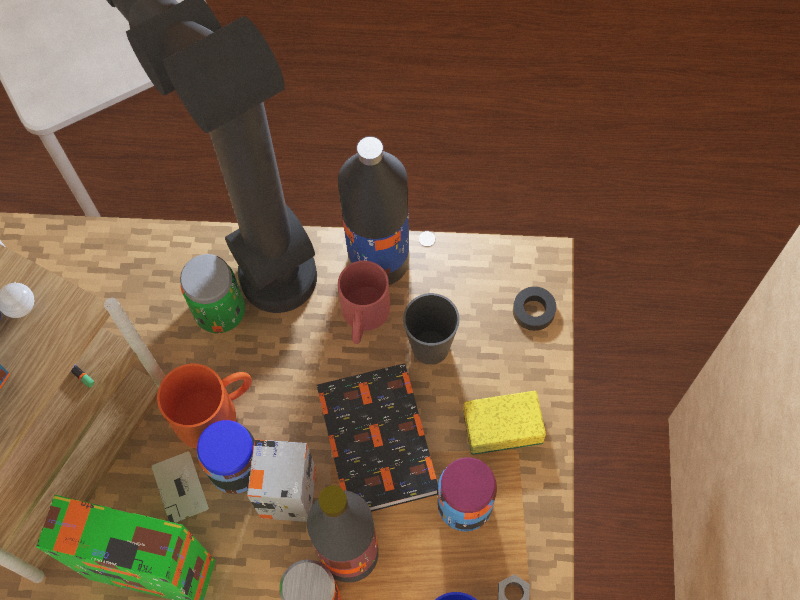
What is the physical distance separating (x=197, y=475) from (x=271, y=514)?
0.409 feet

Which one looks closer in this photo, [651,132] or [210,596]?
[210,596]

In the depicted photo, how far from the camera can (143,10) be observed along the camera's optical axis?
1304 mm

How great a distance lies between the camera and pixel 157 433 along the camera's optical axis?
60.19 inches

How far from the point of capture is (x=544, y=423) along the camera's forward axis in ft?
5.002

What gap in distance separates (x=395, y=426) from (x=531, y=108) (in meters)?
1.426

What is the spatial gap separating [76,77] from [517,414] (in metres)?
1.251

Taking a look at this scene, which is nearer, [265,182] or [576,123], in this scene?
[265,182]

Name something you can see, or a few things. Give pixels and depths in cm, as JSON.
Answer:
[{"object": "mug", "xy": [197, 399], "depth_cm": 154.3}]

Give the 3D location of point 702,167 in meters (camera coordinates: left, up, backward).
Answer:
(-0.716, 0.314, -2.661)

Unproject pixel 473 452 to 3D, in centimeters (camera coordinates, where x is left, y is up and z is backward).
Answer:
(-9.8, -20.3, -149.7)

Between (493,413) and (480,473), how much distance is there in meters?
0.127

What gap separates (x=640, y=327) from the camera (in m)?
2.503

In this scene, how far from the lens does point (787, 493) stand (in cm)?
157.8

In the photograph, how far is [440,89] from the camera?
276.0cm

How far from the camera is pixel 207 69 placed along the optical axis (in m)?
1.092

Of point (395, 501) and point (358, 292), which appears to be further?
point (358, 292)

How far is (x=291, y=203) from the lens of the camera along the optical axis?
2.642 m
